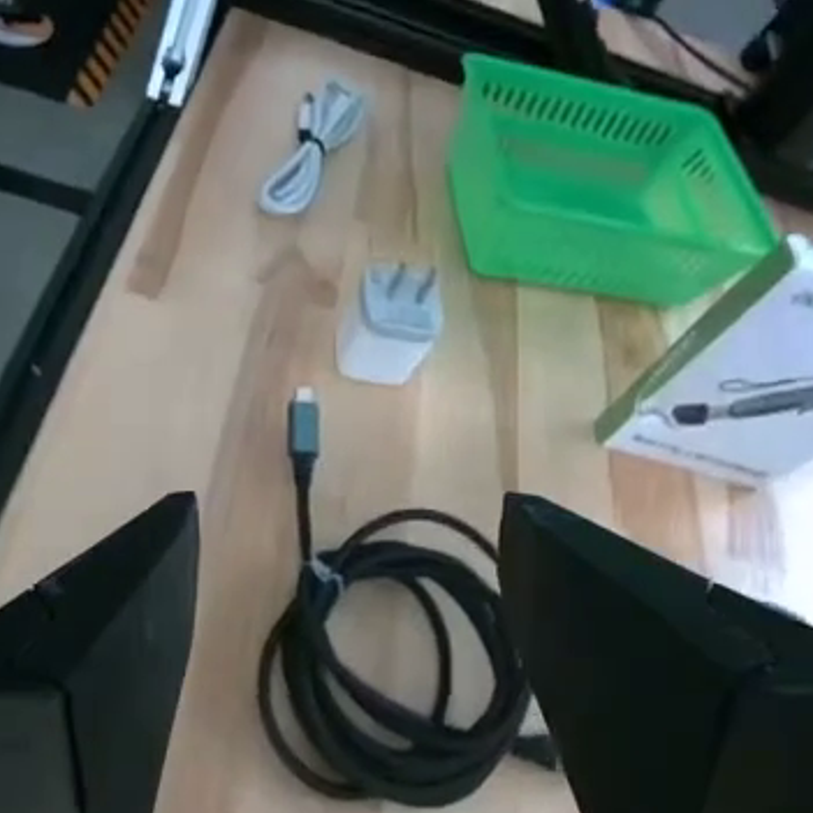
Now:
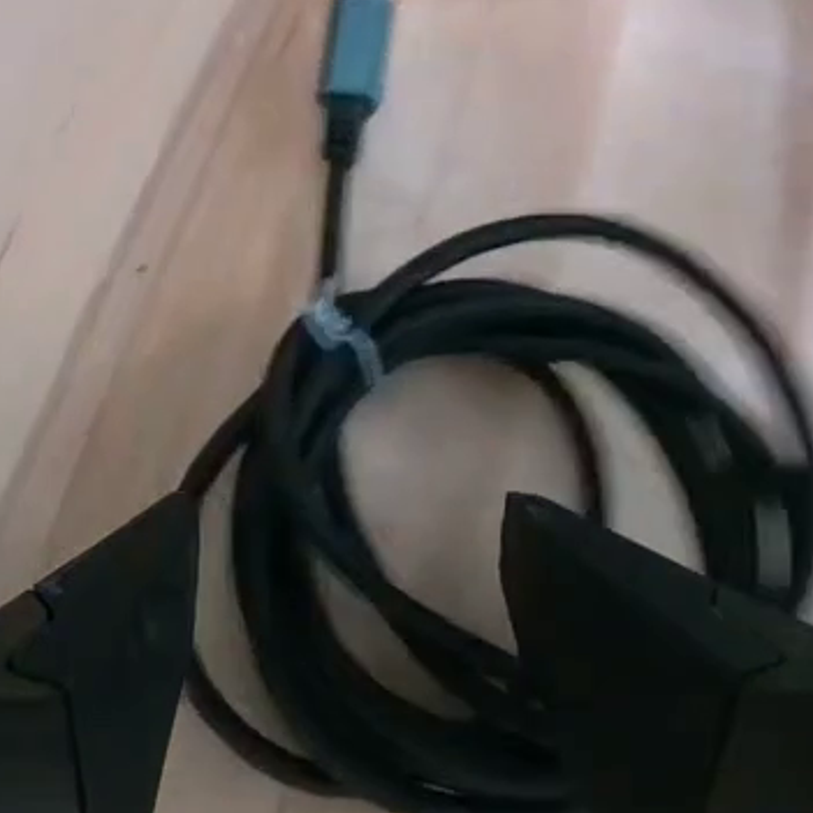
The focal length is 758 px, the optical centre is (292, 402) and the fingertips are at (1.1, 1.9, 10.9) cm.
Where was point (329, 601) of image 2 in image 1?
[337, 706]
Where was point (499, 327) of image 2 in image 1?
[395, 564]
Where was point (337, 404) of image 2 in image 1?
[329, 606]
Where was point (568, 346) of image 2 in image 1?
[423, 570]
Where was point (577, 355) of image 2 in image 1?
[427, 574]
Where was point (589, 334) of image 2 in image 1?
[430, 564]
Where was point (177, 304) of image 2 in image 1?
[233, 561]
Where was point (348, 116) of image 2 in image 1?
[305, 463]
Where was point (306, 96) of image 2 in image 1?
[281, 453]
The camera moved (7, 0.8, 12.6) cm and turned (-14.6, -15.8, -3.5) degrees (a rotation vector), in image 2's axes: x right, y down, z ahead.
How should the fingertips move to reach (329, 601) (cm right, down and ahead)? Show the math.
Match in image 1: (337, 706)
Lens distortion: small
Without the rotation = (337, 706) rotated by (14.6, 15.8, 3.5) degrees = (533, 516)
Disparity in x = 533 - 329 = 204 px
Pixels from centre = 533 - 292 = 241 px
Depth = (focal length * move right - pixels from centre * move ahead) / disparity = (758 * 7 - 241 * 12.6) / 204 = (5306 - 3036.6) / 204 = 2269.4 / 204 = 11.1 cm
Right of the camera = (x - centre x) * depth / focal length = (329 - 292) * 11.1 / 758 = 0.5 cm
Down from the camera = (y - centre y) * depth / focal length = (601 - 402) * 11.1 / 758 = 2.9 cm
Offset = (right, down, depth) - fingertips = (0.5, 2.9, 11.1) - (1.1, 1.9, 10.9) = (-0.6, 1.0, 0.2) cm
If I closed now, would that point be between the fingertips? maybe
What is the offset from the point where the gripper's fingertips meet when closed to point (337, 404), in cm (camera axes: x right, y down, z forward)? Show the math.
Match in image 1: (329, 606)
Lens distortion: small
Without the rotation = (329, 606) rotated by (14.6, 15.8, 3.5) degrees = (536, 421)
Disparity in x = 536 - 337 = 199 px
Pixels from centre = 536 - 292 = 244 px
Depth = (focal length * move right - pixels from centre * move ahead) / disparity = (758 * 7 - 244 * 12.6) / 199 = (5306 - 3074.4) / 199 = 2231.6 / 199 = 11.2 cm
Right of the camera = (x - centre x) * depth / focal length = (337 - 292) * 11.2 / 758 = 0.7 cm
Down from the camera = (y - centre y) * depth / focal length = (404 - 402) * 11.2 / 758 = 0.0 cm
Offset = (right, down, depth) - fingertips = (0.7, 0.0, 11.2) - (1.1, 1.9, 10.9) = (-0.4, -1.9, 0.3) cm
If I closed now, would that point be between the fingertips? maybe
